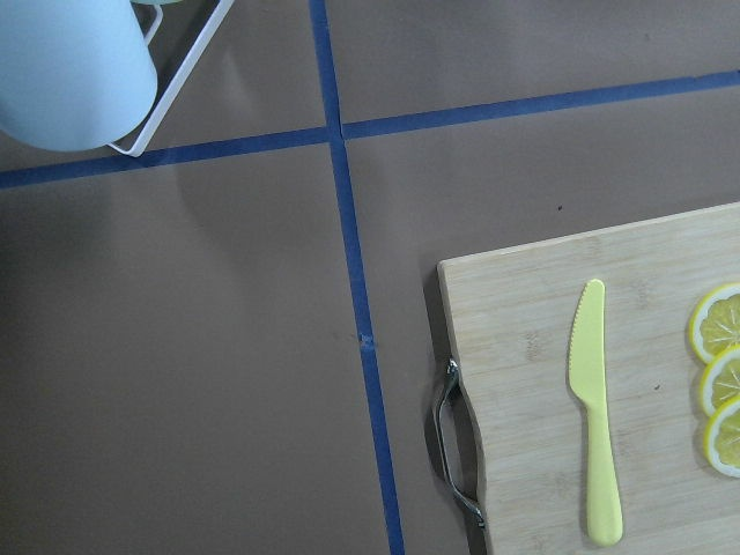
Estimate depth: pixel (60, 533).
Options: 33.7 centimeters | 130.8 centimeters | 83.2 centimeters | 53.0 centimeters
33.7 centimeters
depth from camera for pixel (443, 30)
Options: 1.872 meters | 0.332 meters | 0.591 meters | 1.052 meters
0.332 meters
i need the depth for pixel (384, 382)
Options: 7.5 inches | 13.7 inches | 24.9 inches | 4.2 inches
13.7 inches
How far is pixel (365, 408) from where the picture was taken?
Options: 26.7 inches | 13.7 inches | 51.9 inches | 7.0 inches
13.7 inches
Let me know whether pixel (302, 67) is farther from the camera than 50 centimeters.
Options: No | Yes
No
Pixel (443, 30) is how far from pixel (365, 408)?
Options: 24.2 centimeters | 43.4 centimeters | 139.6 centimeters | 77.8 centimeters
24.2 centimeters
